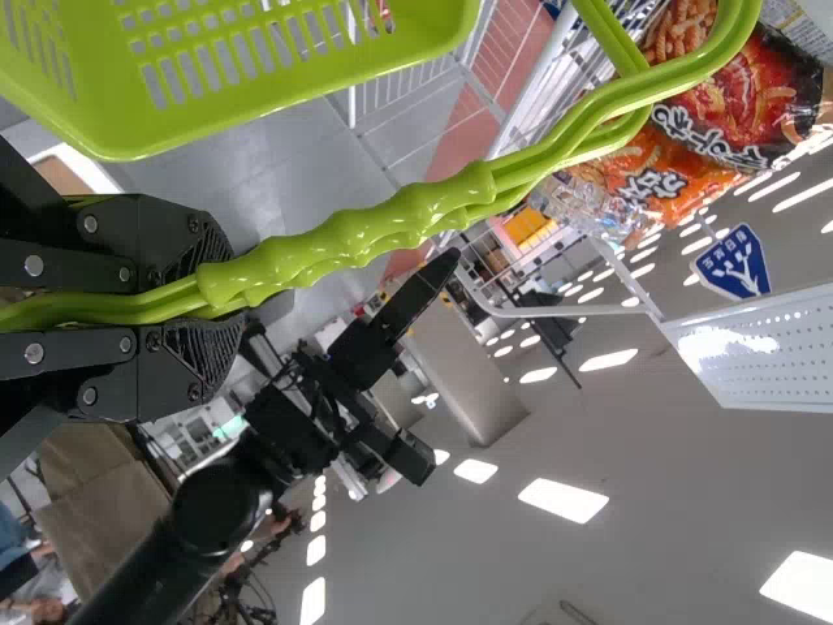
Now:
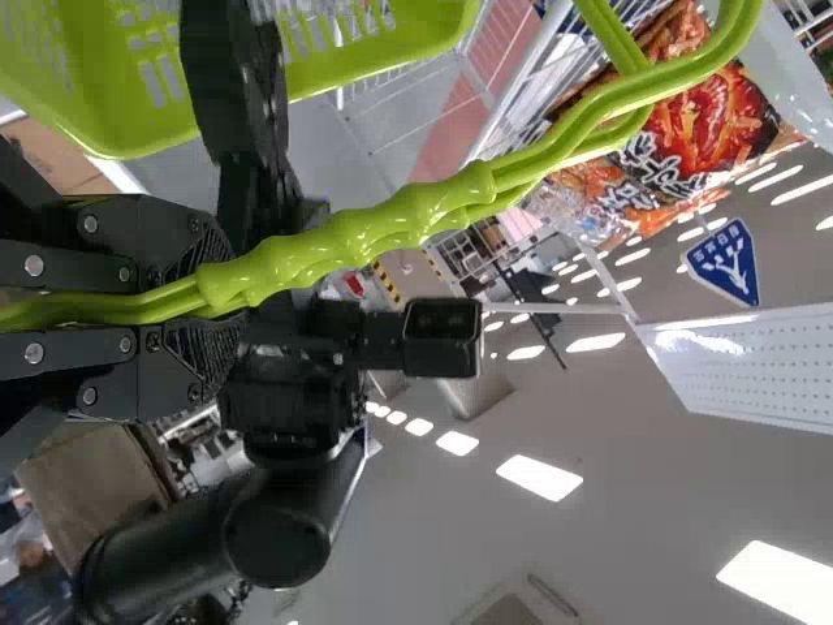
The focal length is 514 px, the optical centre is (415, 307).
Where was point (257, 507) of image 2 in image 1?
moved
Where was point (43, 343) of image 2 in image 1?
on the gripper
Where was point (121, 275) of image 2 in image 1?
on the gripper
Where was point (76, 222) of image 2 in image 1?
on the gripper
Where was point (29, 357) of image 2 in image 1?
on the gripper
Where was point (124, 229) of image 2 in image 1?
on the gripper
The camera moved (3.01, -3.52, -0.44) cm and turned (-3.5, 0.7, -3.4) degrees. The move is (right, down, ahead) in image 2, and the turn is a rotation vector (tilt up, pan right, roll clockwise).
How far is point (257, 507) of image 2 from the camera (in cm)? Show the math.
Same point in image 1: it moved, so can't triangulate
Depth by eye: about 33.4 cm
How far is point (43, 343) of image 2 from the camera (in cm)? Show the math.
Same point in image 1: it moves with the camera, so can't triangulate
Depth by eye: about 11.3 cm
